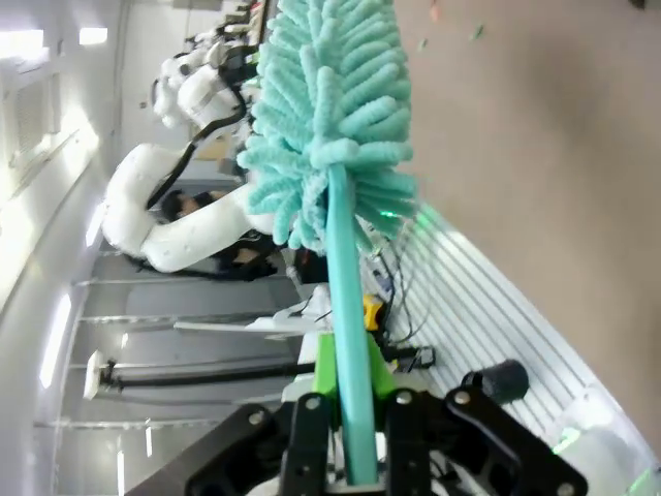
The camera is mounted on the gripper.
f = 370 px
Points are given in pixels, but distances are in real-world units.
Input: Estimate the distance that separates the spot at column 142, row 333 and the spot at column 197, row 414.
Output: Roughly 1.11 m
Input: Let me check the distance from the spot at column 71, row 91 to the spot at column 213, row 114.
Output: Roughly 3.37 m
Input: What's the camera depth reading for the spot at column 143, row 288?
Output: Roughly 3.67 m
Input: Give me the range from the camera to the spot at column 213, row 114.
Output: Roughly 0.91 m
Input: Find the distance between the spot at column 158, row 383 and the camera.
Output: Roughly 0.53 m
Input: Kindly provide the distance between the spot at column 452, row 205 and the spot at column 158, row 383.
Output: Roughly 0.55 m
